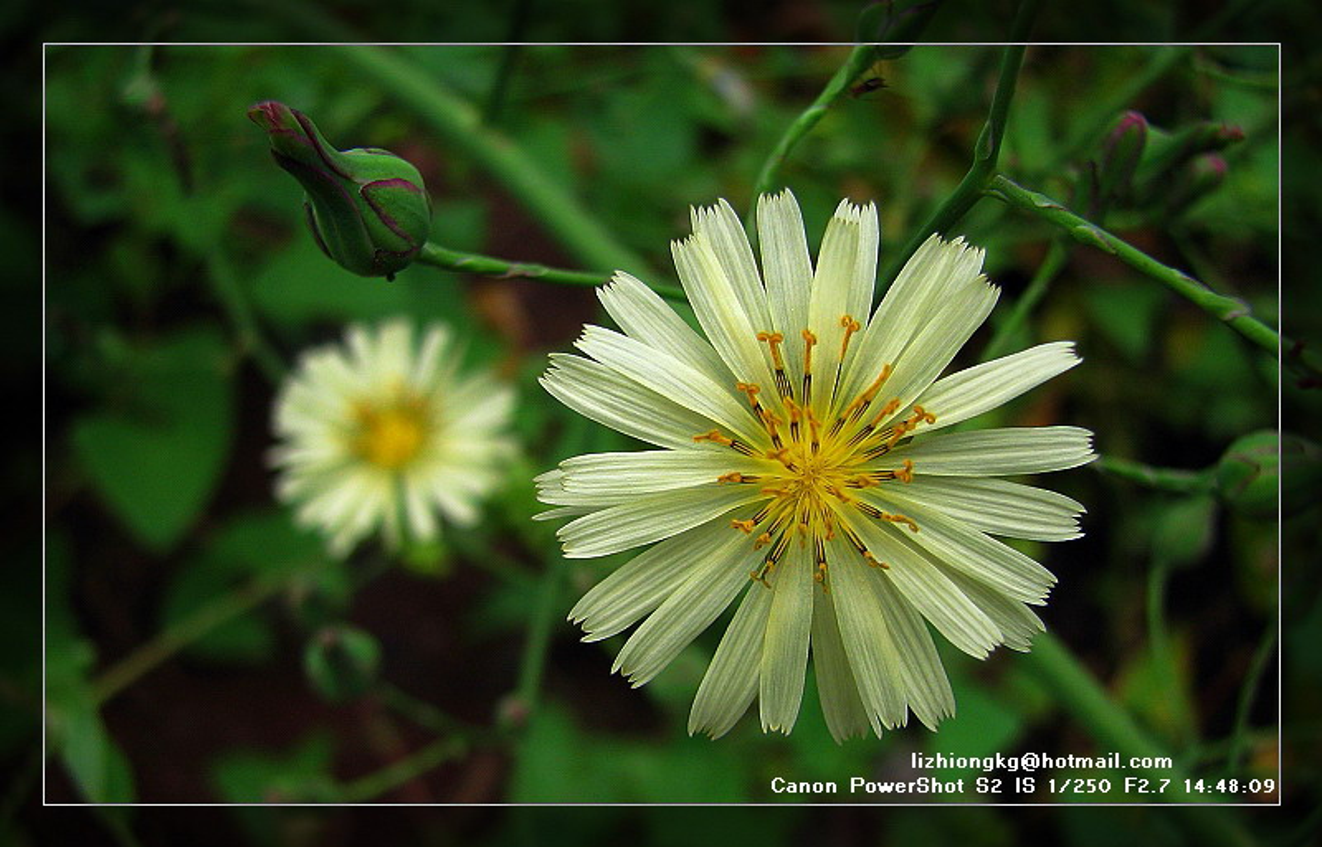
### The yellow flower center near <817, 461>: less than 3 centimetres from camera? True or false?
False

### Tell me how far it is between the yellow flower center near <817, 461> and point <823, 317>. (Unit: centimeters)
0.8 centimetres

### Guess how far point <443, 116> is from the lens. (Unit: centimeters)
9.9 centimetres

### Could you work out the distance between point <722, 236> and point <443, 116>? (Unit: centimeters)
4.0 centimetres

### Depth of point <823, 317> from the viewer? (Unit: centimeters)
6.5 centimetres

### From this vantage point, how far off is point <822, 309>? (Unit: centimeters)
6.5 centimetres

### Estimate the camera's range to point <722, 236>. (Unit: centimeters)
6.5 centimetres

